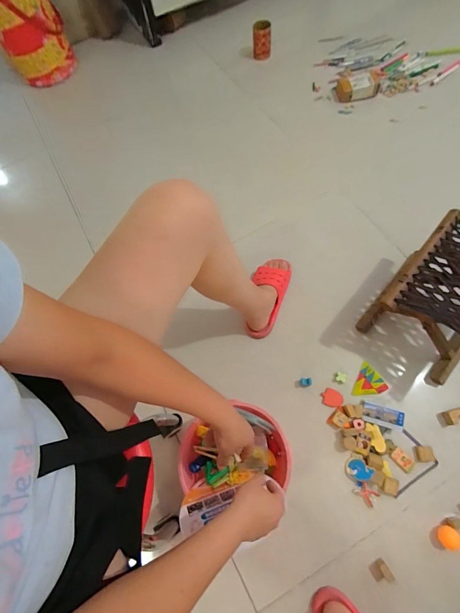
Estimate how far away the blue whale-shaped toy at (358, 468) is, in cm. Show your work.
Edge pixels: (348, 459), (369, 480)
True size: about 6.7 cm
Size in pixels = sqrt((369 - 348)^2 + (480 - 459)^2) = 30 px
Focal length: about 310 px
Distance from the camera = focal length * true size / size in pixels = 310 * 6.7 / 30 = 69.2 cm
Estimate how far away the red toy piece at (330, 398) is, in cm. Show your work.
Edge pixels: (321, 398), (343, 398)
True size: about 5.5 cm
Size in pixels = 343 - 321 = 22 px
Distance from the camera = focal length * true size / size in pixels = 310 * 5.5 / 22 = 77.5 cm
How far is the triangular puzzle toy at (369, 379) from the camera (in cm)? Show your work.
Edge pixels: (352, 387), (388, 387)
True size: about 8.7 cm
Size in pixels = 388 - 352 = 36 px
Distance from the camera = focal length * true size / size in pixels = 310 * 8.7 / 36 = 74.9 cm
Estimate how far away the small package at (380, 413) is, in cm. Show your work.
Edge pixels: (362, 410), (404, 423)
True size: about 10.5 cm
Size in pixels = sqrt((404 - 362)^2 + (423 - 410)^2) = 44 px
Distance from the camera = focal length * true size / size in pixels = 310 * 10.5 / 44 = 74.0 cm
